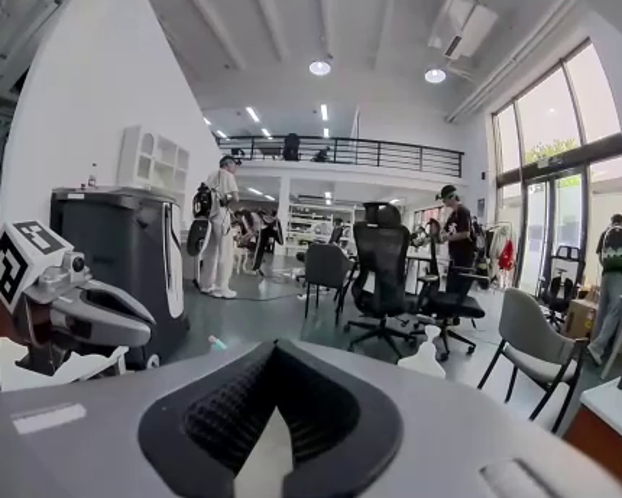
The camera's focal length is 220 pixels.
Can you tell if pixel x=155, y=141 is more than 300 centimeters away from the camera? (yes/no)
no
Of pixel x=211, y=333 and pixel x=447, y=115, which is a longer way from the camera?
pixel x=447, y=115
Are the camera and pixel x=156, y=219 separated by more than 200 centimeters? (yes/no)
no
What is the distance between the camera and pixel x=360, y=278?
roughly 179 centimeters
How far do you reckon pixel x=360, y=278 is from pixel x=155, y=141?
roughly 265 centimeters
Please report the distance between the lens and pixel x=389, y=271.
roughly 157 centimeters
